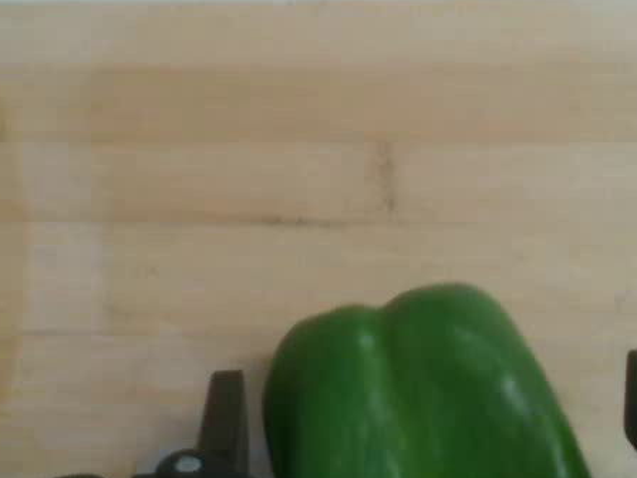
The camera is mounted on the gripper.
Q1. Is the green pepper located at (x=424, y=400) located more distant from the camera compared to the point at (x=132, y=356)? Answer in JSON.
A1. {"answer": false}

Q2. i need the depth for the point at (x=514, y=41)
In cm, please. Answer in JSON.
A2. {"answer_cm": 25.6}

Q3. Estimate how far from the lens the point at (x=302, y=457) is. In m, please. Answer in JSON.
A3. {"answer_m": 0.171}

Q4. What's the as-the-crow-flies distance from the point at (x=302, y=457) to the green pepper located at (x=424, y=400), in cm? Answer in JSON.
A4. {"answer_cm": 2.7}

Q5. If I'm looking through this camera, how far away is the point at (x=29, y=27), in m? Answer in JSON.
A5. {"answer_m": 0.263}

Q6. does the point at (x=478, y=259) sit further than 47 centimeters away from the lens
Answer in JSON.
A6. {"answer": false}

